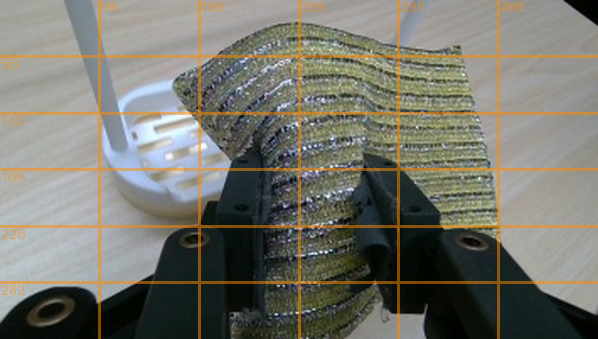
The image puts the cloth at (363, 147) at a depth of 10.3 cm.
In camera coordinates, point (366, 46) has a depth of 12.8 cm.
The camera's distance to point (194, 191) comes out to 16.8 cm.
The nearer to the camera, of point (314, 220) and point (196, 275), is point (196, 275).
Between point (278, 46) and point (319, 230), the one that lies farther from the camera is point (278, 46).
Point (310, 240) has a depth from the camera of 9.0 cm.
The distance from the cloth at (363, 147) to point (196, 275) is 6.0 cm.
